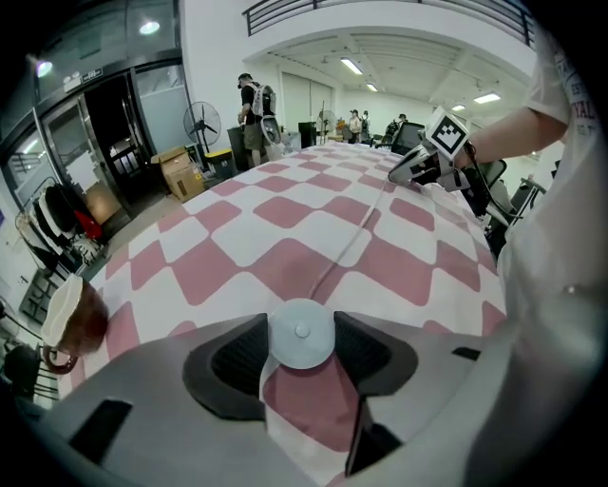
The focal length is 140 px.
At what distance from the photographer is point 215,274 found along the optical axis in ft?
0.500

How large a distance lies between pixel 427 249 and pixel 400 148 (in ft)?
6.594

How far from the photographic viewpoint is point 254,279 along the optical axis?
149mm

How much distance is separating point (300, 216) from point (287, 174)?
0.188 metres

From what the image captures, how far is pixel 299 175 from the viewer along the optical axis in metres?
0.337

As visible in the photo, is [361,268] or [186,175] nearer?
[361,268]

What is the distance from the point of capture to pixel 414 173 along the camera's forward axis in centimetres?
23.7

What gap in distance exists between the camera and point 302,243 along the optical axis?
7.19 inches

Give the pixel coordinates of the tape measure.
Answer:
(300, 327)

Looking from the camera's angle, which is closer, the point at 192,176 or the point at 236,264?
the point at 236,264

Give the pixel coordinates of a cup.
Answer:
(71, 320)

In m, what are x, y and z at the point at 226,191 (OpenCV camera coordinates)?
(-0.170, -0.120, 0.297)

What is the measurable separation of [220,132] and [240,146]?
64.8 cm

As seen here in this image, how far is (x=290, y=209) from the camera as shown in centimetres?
23.5

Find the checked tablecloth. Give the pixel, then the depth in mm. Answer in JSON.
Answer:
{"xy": [284, 214], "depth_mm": 226}

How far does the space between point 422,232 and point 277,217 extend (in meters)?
0.236

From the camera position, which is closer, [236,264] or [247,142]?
[236,264]

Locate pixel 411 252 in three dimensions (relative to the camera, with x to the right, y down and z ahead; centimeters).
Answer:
(15.0, 1.2, 16.6)

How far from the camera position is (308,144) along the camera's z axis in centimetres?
379.7

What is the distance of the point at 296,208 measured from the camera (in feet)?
0.773
